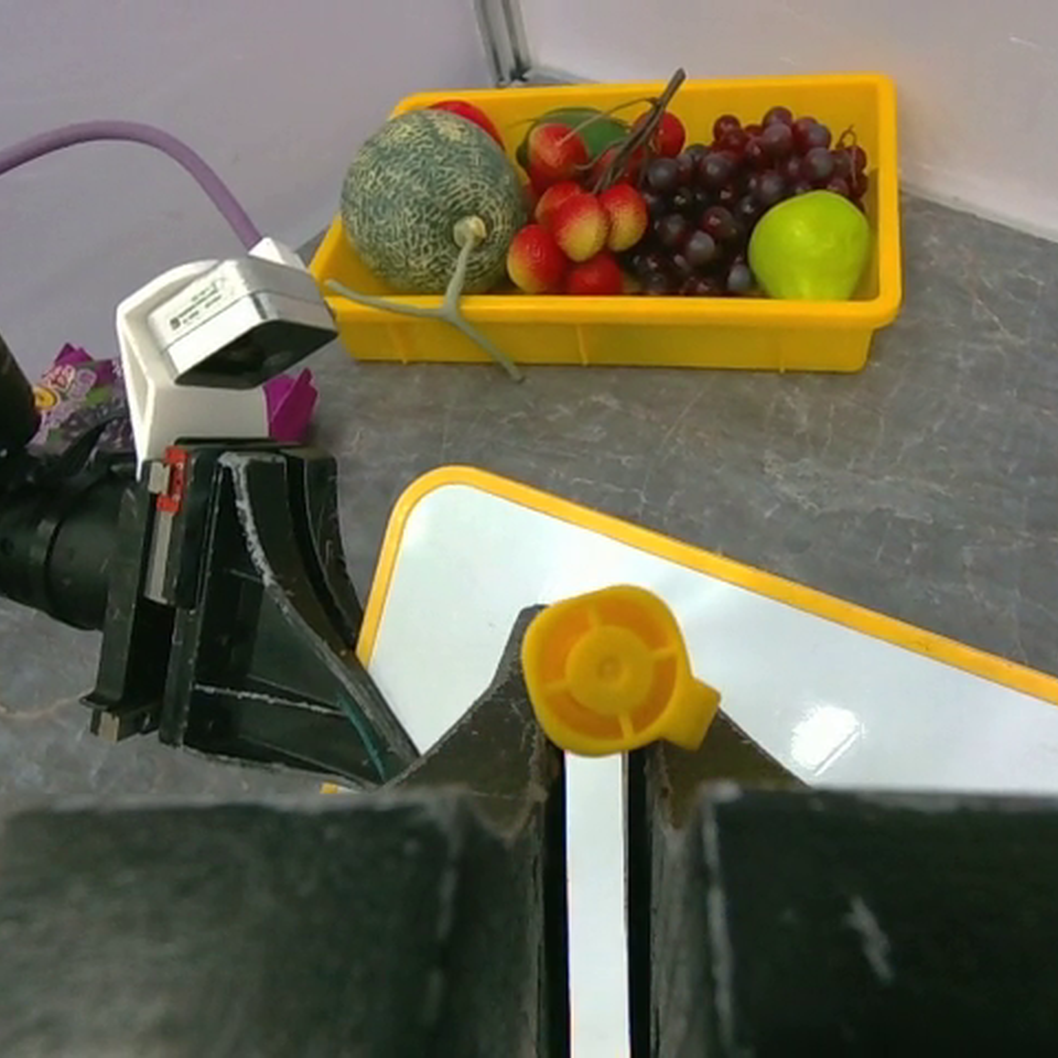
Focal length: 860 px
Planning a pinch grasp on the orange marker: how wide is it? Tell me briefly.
Approximately 17 mm.
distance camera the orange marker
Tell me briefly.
The orange marker sits about 89 mm away.
